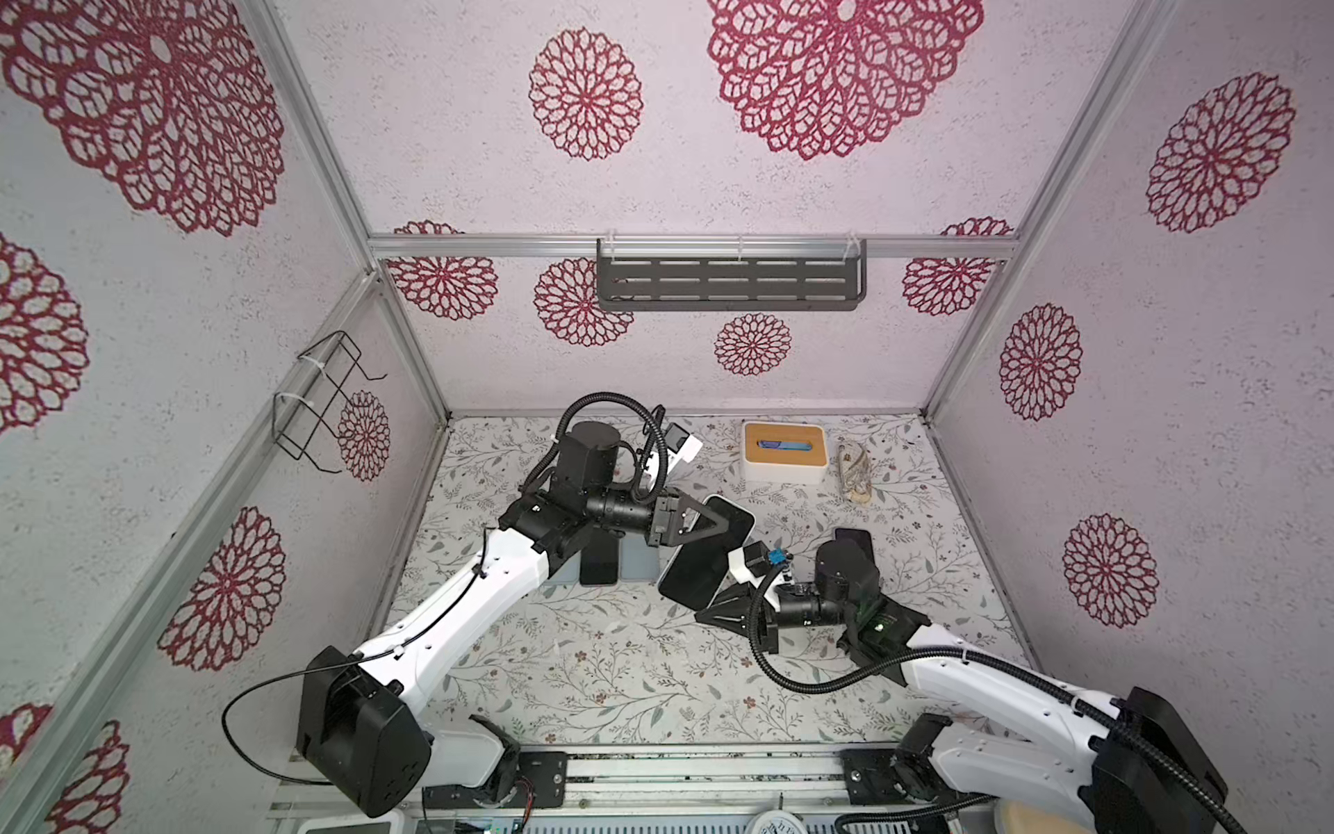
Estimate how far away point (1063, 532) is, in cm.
88.1
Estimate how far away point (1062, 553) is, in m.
0.89
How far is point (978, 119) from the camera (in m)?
0.81
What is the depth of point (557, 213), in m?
0.91
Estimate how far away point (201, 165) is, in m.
0.62
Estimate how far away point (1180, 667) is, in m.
0.69
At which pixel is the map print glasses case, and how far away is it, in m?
(853, 463), 1.104 m
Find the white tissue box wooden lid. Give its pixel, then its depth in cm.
(773, 452), 110.8 cm
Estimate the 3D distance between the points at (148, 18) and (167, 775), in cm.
83.4
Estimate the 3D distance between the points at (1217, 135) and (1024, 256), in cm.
31.8
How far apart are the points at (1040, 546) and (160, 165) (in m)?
1.38
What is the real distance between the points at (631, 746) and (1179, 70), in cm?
120.4
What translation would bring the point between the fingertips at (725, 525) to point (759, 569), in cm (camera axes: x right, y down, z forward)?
3.2, 4.5, -5.4
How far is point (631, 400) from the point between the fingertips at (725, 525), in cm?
22.2
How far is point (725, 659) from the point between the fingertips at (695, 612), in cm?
23.9
